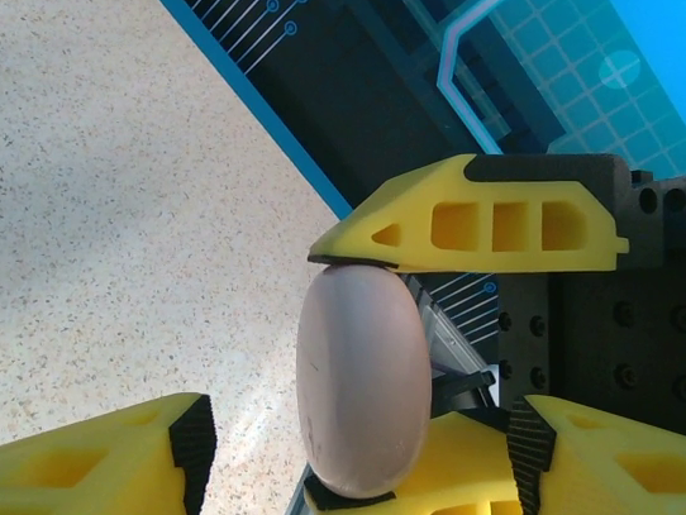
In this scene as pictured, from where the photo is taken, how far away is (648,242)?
10.9 cm

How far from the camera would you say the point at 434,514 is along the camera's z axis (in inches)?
4.42

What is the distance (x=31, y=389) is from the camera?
31.0 centimetres

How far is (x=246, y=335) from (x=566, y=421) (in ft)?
1.32

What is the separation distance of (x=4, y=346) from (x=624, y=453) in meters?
0.35

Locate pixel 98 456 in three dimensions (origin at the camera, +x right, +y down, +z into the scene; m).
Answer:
(-0.035, 0.028, 0.072)

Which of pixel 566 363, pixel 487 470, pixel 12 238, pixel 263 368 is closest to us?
pixel 487 470

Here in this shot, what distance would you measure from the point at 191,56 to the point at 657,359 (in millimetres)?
617

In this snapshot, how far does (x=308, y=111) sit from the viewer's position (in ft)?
2.26

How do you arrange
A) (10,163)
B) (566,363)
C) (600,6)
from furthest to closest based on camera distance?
(600,6) > (10,163) > (566,363)

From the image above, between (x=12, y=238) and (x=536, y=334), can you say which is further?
(x=12, y=238)

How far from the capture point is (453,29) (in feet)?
1.91

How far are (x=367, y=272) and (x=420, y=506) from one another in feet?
0.16

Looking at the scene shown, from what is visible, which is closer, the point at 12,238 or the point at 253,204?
the point at 12,238

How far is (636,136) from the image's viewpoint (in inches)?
22.76

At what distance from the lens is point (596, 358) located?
13.5 centimetres

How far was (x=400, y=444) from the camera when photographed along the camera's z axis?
8.9 centimetres

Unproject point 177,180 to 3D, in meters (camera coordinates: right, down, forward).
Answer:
(-0.162, -0.076, 0.485)

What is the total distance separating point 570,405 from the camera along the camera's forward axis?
0.08m

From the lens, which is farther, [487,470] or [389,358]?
[487,470]

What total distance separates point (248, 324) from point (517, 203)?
1.281 feet

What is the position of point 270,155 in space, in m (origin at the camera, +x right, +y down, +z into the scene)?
(-0.093, -0.131, 0.629)

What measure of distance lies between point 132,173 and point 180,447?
41.5 cm
